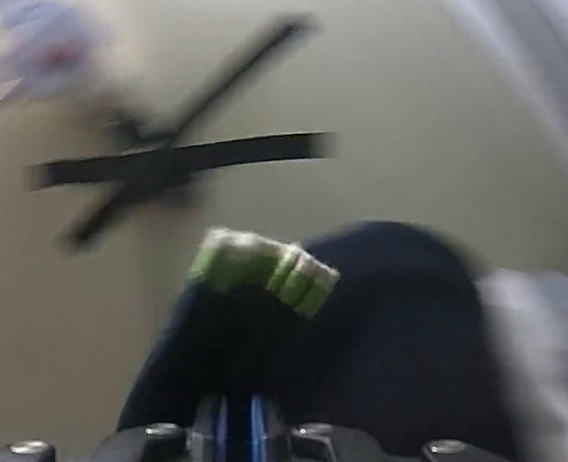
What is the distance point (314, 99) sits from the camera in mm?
420

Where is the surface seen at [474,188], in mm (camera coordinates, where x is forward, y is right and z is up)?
(443, 144, 34)

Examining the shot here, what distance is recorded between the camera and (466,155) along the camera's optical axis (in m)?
0.44

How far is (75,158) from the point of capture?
15.38 inches

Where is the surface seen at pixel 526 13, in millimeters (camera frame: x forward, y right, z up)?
(424, 188, 170)

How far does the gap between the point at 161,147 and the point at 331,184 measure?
11.9 cm

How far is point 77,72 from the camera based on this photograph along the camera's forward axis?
367mm

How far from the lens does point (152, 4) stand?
413mm

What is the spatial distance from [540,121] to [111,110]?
0.33 meters

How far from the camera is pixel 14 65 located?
0.36 metres

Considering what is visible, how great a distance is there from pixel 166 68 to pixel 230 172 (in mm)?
88

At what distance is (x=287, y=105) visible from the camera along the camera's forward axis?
16.38 inches

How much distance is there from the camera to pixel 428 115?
435 mm

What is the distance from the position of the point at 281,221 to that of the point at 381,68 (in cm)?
13.5

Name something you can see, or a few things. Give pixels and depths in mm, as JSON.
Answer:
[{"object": "power strip", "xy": [22, 12], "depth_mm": 357}]
